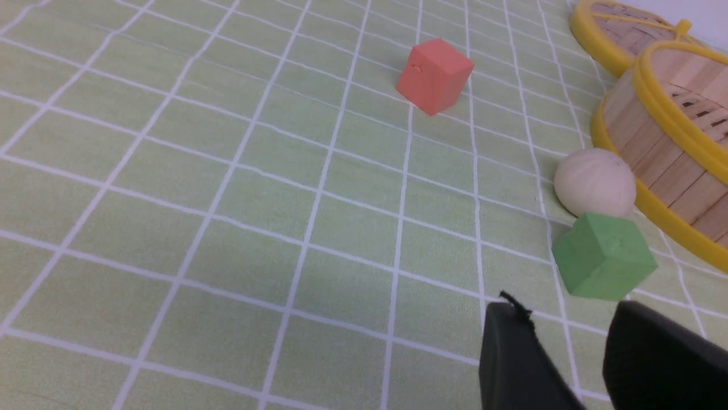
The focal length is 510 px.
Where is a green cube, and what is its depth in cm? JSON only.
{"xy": [603, 255], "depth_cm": 26.9}
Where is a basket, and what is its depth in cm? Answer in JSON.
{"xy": [661, 114], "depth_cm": 35.3}
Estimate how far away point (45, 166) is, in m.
0.24
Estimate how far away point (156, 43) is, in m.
0.32
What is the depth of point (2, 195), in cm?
22.1
